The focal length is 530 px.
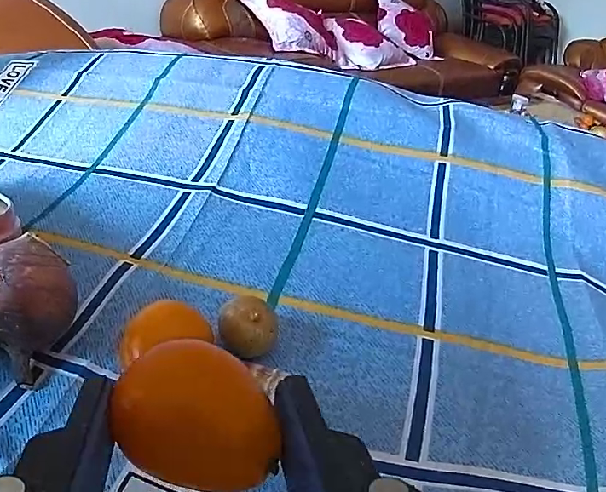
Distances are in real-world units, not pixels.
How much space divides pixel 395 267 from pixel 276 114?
0.158m

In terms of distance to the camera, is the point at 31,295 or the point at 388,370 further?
the point at 388,370

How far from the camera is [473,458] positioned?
18.4 cm

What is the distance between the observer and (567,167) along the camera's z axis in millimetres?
344

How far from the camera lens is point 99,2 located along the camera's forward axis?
216.6cm

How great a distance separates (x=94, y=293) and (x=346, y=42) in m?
2.370

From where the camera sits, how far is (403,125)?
0.371 metres

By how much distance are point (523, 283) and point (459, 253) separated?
0.043 meters

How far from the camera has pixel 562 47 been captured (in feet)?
11.578

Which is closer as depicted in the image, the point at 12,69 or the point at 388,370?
the point at 388,370

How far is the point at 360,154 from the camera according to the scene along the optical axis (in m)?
0.360

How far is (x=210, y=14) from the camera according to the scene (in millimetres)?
2234

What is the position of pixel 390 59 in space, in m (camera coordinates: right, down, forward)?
(0.467, -0.921, 2.486)

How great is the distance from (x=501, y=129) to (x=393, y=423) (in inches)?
10.27

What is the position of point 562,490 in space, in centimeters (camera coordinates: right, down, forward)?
(10.6, 9.1, 17.0)

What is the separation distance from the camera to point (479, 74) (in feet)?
9.297

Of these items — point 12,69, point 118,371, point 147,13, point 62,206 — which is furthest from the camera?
point 147,13

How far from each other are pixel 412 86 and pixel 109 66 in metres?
2.232

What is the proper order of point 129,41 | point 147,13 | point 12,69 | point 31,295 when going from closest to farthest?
point 31,295 < point 12,69 < point 129,41 < point 147,13

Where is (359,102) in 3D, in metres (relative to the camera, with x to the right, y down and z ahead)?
(0.045, -0.107, 0.386)

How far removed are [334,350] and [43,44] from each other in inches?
44.01

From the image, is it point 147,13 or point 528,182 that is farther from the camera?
point 147,13

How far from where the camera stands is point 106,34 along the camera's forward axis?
1.681 meters
